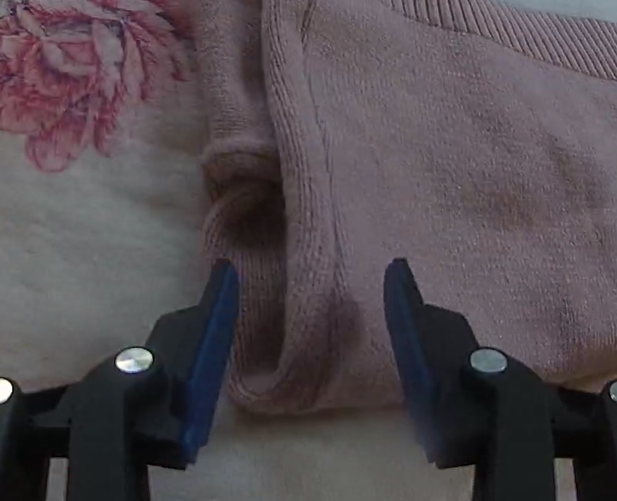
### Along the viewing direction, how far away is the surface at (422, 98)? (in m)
0.211

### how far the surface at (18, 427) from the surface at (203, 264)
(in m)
0.091

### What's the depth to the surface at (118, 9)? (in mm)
191

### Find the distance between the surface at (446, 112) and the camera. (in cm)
21.4

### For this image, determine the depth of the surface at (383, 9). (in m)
0.221

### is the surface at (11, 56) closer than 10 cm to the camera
no

